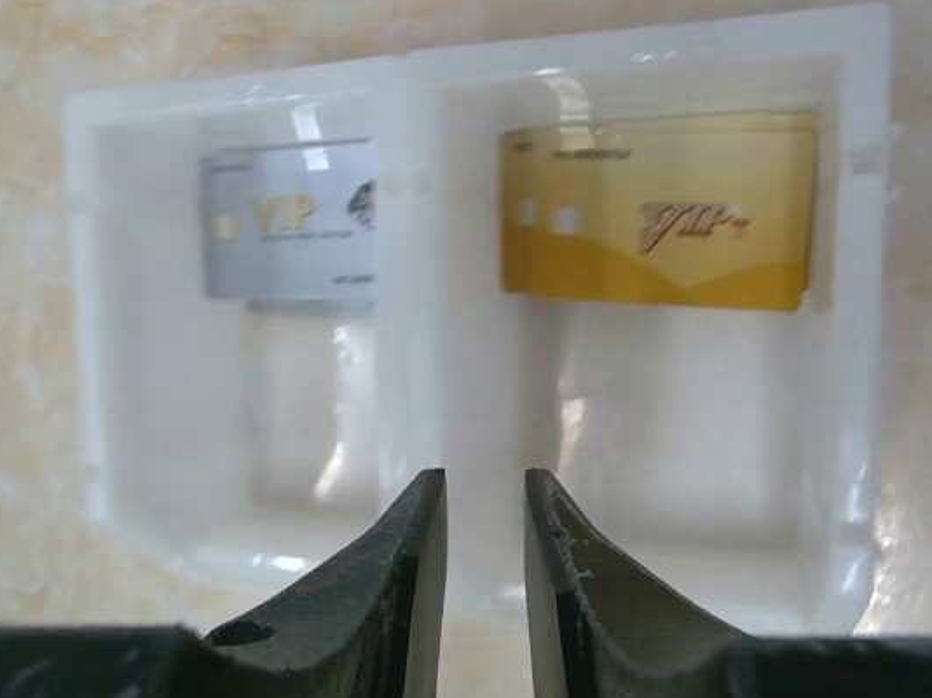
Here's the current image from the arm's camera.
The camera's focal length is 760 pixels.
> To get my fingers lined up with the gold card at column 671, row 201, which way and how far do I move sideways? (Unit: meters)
right by 0.056 m
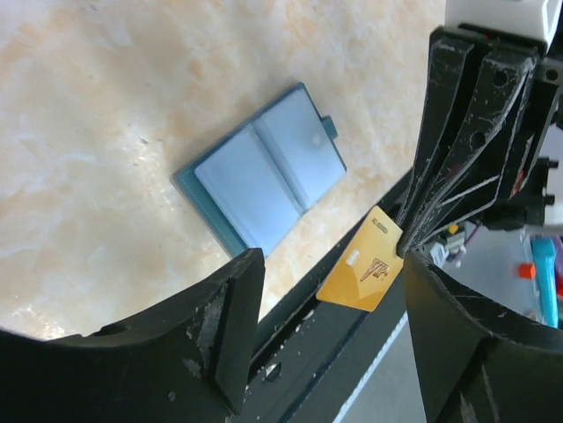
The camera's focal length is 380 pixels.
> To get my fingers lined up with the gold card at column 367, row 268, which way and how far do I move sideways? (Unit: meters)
right by 0.020 m
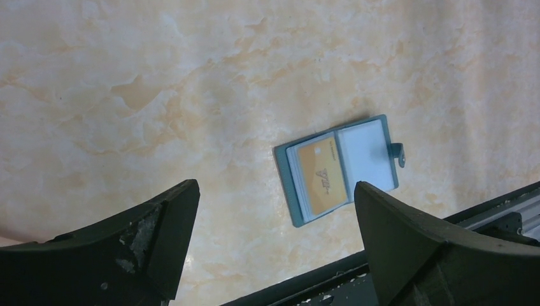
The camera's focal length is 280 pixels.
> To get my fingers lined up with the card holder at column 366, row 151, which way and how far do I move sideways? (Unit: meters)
right by 0.118 m
